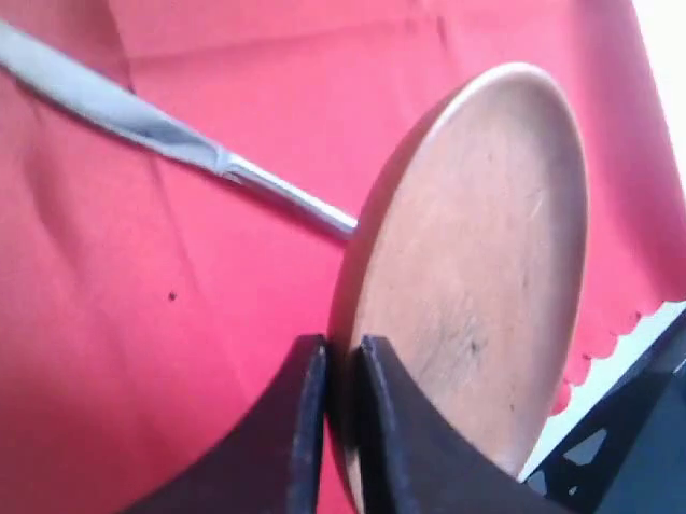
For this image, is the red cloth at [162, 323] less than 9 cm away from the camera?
No.
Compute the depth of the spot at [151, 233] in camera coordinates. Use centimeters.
21.0 cm.
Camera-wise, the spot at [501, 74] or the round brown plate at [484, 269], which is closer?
The spot at [501, 74].
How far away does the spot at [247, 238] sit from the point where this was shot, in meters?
0.232 m.
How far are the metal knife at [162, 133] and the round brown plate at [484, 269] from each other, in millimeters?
136 mm.
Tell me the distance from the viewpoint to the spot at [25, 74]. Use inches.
7.4 in.
